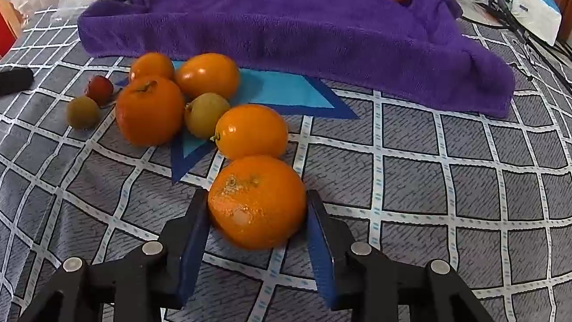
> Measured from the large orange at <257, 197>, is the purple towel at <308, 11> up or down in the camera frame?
up
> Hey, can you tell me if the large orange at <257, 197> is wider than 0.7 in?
Yes.
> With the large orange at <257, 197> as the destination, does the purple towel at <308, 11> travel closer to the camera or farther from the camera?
closer
